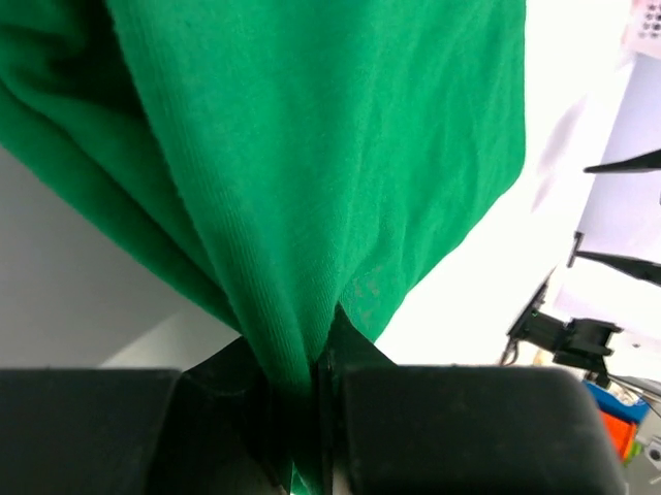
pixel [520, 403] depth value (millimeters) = 33
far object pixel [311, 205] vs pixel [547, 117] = pixel [547, 117]
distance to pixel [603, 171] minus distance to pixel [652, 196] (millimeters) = -345
